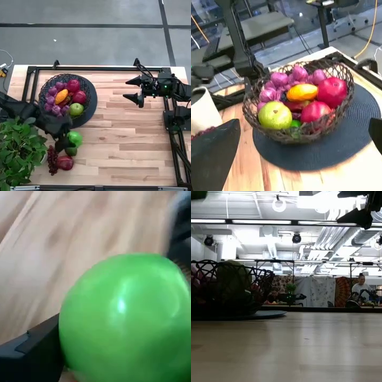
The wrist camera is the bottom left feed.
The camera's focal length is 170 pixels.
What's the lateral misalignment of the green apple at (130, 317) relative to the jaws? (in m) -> left 0.005
